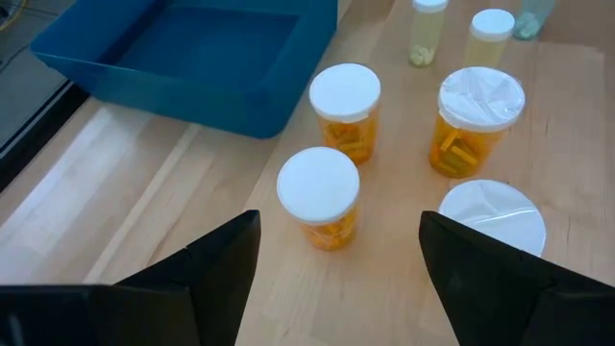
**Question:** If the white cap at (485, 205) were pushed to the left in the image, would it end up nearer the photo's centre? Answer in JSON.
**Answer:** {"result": "yes"}

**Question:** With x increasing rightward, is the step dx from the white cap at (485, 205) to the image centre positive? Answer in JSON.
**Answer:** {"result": "no"}

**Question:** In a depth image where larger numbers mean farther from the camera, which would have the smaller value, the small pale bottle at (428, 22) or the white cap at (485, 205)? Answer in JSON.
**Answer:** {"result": "the white cap"}

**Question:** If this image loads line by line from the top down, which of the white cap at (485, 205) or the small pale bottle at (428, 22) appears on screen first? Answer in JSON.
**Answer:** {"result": "the small pale bottle"}

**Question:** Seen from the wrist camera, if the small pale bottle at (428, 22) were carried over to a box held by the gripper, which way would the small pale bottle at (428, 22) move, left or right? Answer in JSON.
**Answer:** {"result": "left"}

